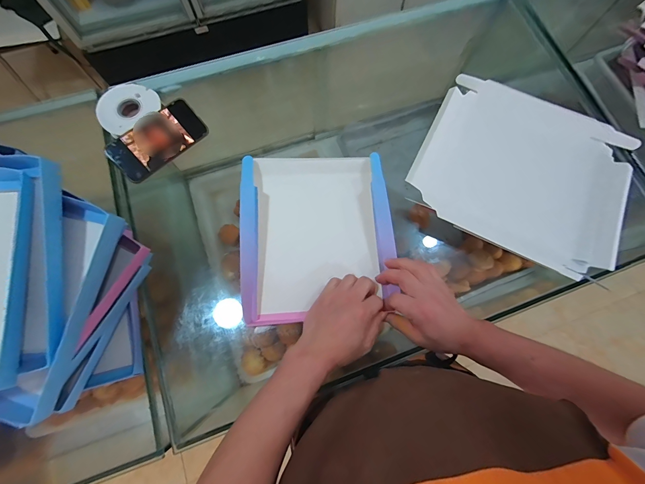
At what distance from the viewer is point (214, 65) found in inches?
22.31

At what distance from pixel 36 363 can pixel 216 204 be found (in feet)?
1.887

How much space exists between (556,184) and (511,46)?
407 millimetres

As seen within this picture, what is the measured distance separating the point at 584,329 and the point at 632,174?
1.325m

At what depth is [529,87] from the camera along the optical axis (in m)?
0.713

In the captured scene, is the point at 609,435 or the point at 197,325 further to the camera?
the point at 197,325

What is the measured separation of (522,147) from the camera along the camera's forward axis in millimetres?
533

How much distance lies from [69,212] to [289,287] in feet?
1.013

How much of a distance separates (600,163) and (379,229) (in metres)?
0.436

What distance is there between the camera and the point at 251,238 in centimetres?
44.9

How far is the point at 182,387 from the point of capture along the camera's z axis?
0.629 m

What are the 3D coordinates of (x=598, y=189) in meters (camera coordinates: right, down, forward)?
(0.496, -0.095, 0.514)

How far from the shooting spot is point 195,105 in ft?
4.330

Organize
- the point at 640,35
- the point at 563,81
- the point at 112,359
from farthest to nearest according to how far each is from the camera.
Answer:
the point at 563,81
the point at 640,35
the point at 112,359

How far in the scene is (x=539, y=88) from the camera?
0.684 metres

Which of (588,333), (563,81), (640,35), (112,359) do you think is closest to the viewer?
(112,359)

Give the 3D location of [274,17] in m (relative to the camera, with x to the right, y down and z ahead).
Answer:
(-0.261, -1.230, 1.571)

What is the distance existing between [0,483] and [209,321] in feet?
1.888

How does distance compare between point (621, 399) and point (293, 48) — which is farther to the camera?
point (293, 48)

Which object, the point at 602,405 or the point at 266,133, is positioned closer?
the point at 602,405

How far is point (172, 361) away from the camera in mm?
642

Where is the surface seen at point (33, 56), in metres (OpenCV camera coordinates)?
(-1.662, -1.067, 1.650)

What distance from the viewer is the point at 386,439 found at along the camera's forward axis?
0.246m
